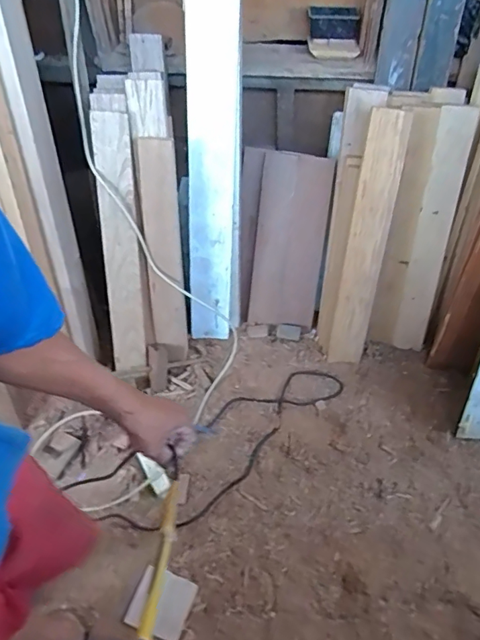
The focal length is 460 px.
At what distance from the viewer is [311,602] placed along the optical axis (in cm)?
111.5

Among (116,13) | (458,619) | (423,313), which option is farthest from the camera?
(423,313)

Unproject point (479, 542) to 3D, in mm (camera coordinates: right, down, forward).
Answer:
(628, 575, 1173)

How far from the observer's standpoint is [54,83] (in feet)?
4.339

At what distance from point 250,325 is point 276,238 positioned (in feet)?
1.040

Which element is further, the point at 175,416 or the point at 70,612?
the point at 70,612

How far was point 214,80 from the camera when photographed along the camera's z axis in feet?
3.621

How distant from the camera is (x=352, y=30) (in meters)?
1.147

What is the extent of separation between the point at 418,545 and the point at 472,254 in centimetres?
81.0

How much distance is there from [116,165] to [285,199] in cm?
51.9

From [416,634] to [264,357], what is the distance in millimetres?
820

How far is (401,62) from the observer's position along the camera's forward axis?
46.04 inches

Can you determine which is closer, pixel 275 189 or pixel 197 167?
pixel 197 167

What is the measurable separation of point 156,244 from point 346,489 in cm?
85.2

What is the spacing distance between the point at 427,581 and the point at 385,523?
0.155 meters

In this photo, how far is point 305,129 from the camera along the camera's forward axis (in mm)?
1459

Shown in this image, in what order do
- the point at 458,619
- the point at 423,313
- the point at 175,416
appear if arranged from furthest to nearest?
1. the point at 423,313
2. the point at 458,619
3. the point at 175,416

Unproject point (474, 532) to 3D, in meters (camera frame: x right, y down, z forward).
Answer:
(0.622, 0.556, 1.185)

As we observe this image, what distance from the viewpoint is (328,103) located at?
1354 mm

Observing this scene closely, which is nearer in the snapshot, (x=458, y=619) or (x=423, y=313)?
(x=458, y=619)

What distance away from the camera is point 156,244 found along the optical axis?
1.284m

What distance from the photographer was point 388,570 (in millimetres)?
1138

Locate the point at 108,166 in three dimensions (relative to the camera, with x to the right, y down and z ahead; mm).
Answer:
(-331, -396, 1180)
